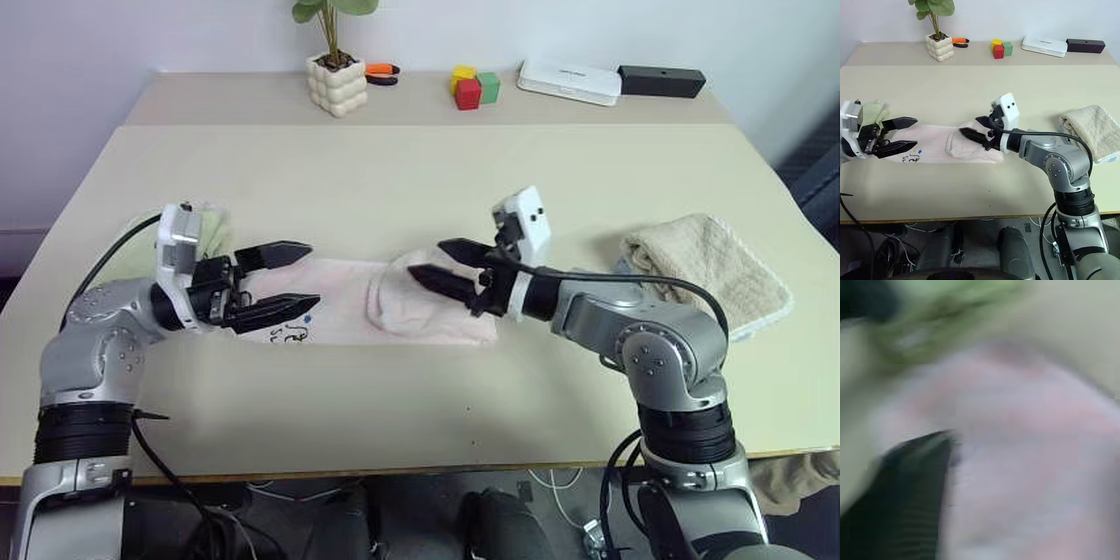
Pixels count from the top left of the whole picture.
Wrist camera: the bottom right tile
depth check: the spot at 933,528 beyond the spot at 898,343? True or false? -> false
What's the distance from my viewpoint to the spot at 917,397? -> ~35.5cm
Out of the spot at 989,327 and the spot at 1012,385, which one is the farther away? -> the spot at 989,327
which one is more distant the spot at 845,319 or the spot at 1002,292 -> the spot at 1002,292
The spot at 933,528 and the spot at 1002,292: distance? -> ~32.7cm
